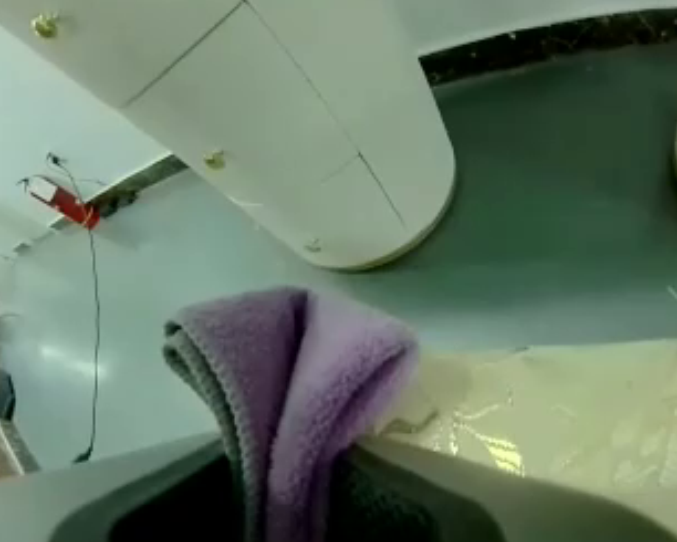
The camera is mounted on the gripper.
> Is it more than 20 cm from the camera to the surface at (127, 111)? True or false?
True
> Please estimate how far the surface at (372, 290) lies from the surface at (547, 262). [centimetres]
~30.4 cm
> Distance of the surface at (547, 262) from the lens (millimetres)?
~510 mm
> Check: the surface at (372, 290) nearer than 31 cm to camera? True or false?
False
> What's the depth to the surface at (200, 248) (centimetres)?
~95.8 cm
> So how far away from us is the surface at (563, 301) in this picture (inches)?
~18.8 in
